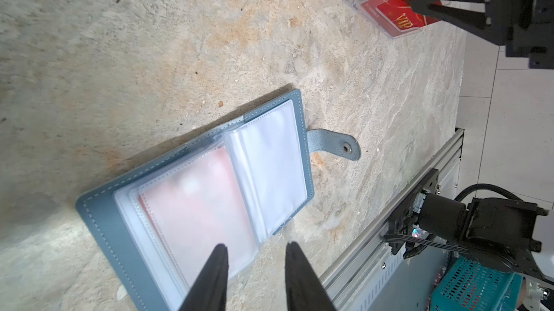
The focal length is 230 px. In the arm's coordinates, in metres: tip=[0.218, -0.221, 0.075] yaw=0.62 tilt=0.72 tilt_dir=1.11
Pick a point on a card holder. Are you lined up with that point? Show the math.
Card holder: at (225, 189)
Spot straight below the gripper: (196, 203)
Error right in the image ~ 0.019 m
Error up in the image ~ 0.004 m
Image right, in the arm's axes = (cos(yaw), sin(yaw)) = (cos(0.62), sin(0.62)) = (0.814, 0.581)
Image up, in the arm's axes = (-sin(yaw), cos(yaw)) = (-0.581, 0.814)
Move = error right * image right + error up * image up = 0.019 * (0.814, 0.581) + 0.004 * (-0.581, 0.814) = (0.013, 0.014) m
Target = tip + move = (0.218, -0.221) + (0.013, 0.014) = (0.231, -0.207) m
Length of the move = sqrt(0.013**2 + 0.014**2) = 0.019 m
Lined up (within 0.02 m)? 0.019 < 0.02, so yes
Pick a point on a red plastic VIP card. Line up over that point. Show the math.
Red plastic VIP card: at (393, 7)
Spot straight below the gripper: (196, 203)
Error right in the image ~ 0.210 m
Error up in the image ~ 0.139 m
Image right, in the arm's axes = (cos(yaw), sin(yaw)) = (cos(0.62), sin(0.62)) = (0.814, 0.581)
Image up, in the arm's axes = (-sin(yaw), cos(yaw)) = (-0.581, 0.814)
Move = error right * image right + error up * image up = 0.210 * (0.814, 0.581) + 0.139 * (-0.581, 0.814) = (0.090, 0.235) m
Target = tip + move = (0.218, -0.221) + (0.090, 0.235) = (0.308, 0.014) m
Length of the move = sqrt(0.090**2 + 0.235**2) = 0.252 m
Lined up to begin with (within 0.02 m)? 0.252 >= 0.02, so no
